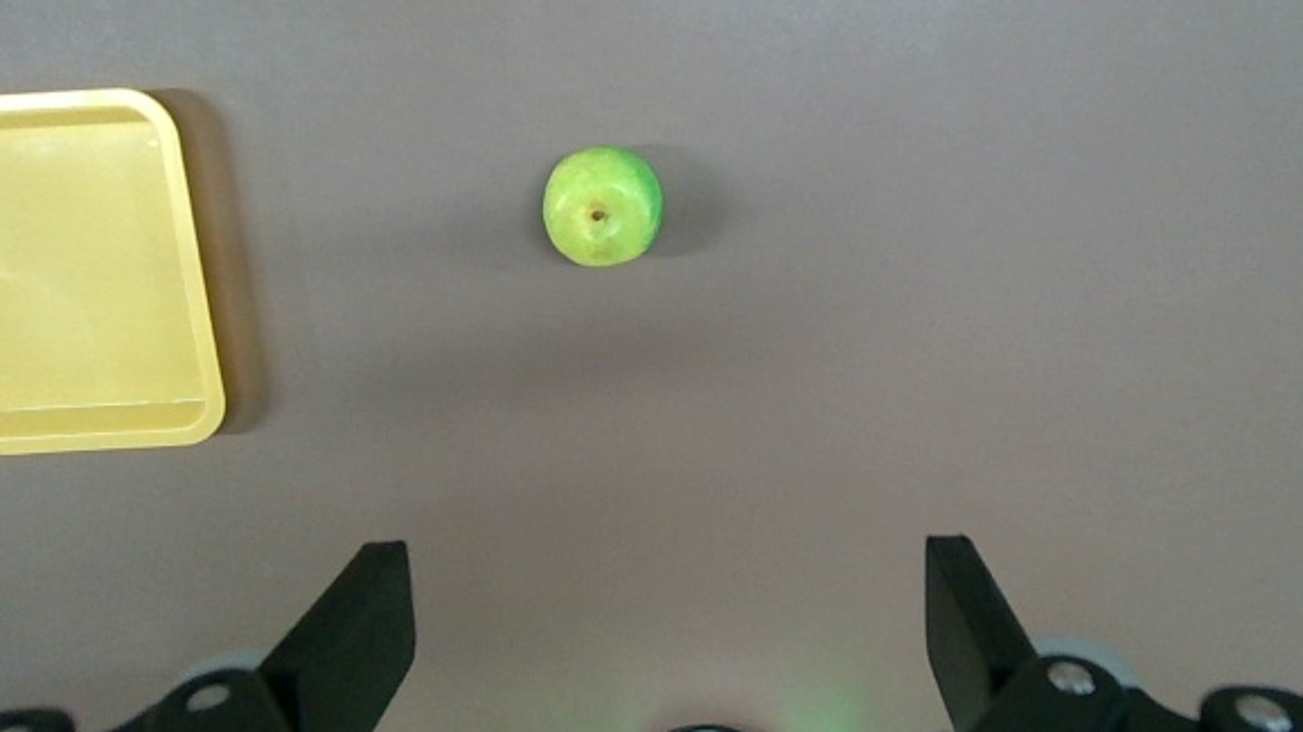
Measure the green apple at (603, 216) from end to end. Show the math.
True span ≈ 7.9 cm
Endpoints: (603, 147), (603, 264)
Apparent span = 264 - 147 = 117 px
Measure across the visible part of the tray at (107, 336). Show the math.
True span ≈ 26.8 cm
Endpoints: (111, 91), (111, 447)
Apparent span = 447 - 91 = 356 px
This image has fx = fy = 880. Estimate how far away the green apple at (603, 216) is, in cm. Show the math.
Distance = focal length × true span / apparent span = 880 × 7.9 / 117 = 59.4 cm
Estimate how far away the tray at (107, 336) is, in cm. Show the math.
Distance = focal length × true span / apparent span = 880 × 26.8 / 356 = 66.2 cm
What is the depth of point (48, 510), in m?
0.70
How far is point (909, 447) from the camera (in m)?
0.67
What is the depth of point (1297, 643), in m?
0.70
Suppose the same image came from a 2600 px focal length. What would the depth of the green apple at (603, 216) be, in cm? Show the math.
Distance = focal length × true span / apparent span = 2600 × 7.9 / 117 = 175.6 cm
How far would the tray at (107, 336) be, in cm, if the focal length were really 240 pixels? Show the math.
Distance = focal length × true span / apparent span = 240 × 26.8 / 356 = 18.1 cm
